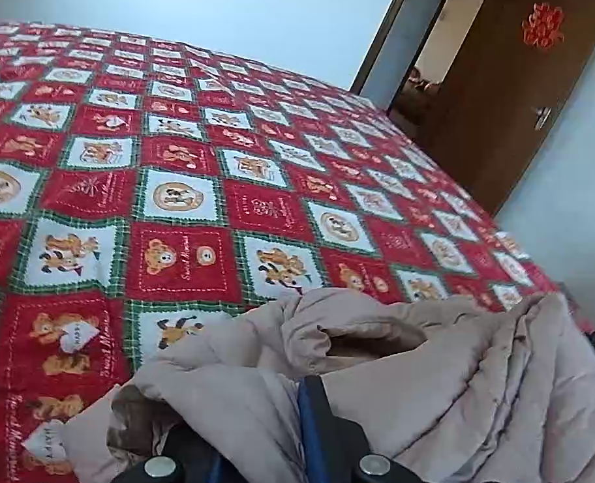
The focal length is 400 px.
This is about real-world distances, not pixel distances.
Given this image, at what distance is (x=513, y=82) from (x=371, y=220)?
2.35m

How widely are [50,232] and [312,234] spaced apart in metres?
0.27

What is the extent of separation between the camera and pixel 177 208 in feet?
1.27

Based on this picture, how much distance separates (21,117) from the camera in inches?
16.61

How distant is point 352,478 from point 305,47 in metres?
2.39

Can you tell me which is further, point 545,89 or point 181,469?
point 545,89

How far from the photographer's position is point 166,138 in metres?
0.49

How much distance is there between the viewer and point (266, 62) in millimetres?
2139

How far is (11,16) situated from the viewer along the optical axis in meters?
1.41

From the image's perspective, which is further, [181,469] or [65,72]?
[65,72]

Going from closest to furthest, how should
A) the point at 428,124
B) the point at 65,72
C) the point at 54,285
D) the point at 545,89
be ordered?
1. the point at 54,285
2. the point at 65,72
3. the point at 545,89
4. the point at 428,124

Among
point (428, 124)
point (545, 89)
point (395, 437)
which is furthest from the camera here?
point (428, 124)

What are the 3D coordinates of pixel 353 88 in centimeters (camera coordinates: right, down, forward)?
(36.6, -97.3, 241.7)

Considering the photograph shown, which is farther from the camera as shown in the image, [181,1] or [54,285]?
[181,1]

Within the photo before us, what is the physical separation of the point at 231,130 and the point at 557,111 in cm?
219.2

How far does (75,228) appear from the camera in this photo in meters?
0.31

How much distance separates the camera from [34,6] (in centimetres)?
143.8

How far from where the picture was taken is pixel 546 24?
1915 millimetres

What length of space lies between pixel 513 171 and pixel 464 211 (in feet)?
5.81

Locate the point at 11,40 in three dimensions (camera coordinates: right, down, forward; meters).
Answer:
(-0.669, -0.518, 0.702)

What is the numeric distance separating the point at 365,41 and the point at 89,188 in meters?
2.30

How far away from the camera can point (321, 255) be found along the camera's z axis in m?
0.42

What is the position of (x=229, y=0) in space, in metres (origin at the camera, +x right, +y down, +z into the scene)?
(-0.325, -1.293, 1.842)
